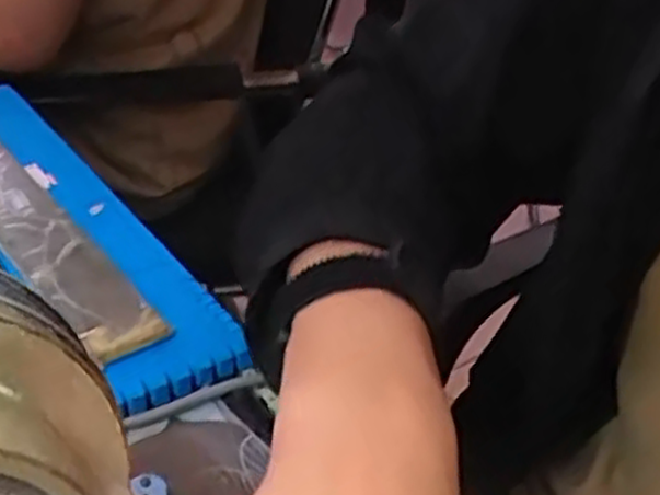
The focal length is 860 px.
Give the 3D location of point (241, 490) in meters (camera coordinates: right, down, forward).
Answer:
(-0.037, 0.102, 0.360)

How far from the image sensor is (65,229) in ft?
1.543

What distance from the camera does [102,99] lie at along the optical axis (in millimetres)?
748

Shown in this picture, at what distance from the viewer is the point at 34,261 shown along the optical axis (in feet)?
1.469

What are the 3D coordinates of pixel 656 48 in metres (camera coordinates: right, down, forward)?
(0.112, -0.068, 0.301)

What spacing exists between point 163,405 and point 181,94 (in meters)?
0.457

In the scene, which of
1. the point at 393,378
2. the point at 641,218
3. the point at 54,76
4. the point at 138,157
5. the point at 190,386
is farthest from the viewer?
the point at 138,157

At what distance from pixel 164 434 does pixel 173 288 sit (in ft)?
0.288

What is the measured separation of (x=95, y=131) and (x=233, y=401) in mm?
436

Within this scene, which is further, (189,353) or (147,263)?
(147,263)

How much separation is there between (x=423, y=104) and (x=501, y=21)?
1.78 inches

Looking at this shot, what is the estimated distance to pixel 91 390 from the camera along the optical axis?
0.541 ft

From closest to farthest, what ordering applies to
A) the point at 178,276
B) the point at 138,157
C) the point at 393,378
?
the point at 393,378
the point at 178,276
the point at 138,157

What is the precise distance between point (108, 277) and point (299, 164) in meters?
0.139

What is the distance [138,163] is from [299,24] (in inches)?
10.83

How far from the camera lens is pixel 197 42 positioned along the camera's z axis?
2.692 feet

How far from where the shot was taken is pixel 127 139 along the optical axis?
0.791 meters

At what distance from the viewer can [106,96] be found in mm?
749

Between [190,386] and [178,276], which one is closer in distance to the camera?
[190,386]

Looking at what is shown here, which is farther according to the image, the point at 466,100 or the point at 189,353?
the point at 189,353

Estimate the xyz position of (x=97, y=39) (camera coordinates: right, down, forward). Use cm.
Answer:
(-20.2, -18.1, 74.0)

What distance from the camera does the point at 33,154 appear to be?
0.545 meters

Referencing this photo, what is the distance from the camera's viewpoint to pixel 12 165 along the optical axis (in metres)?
0.526
